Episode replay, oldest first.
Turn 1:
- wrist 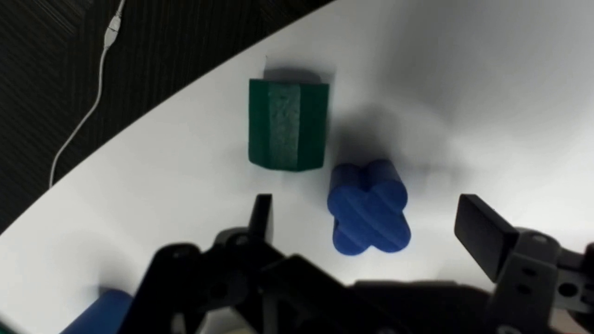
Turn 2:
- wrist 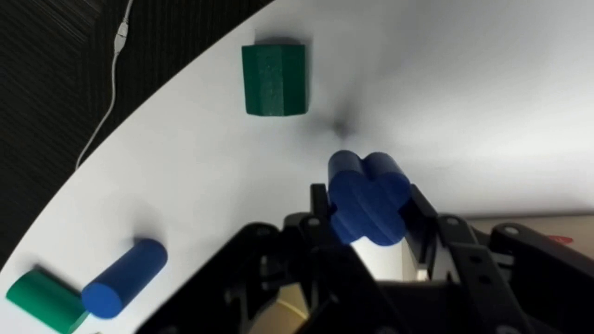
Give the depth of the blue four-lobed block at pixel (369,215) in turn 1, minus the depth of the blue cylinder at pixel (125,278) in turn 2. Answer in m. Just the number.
-0.078
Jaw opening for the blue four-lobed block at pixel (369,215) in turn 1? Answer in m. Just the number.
0.036
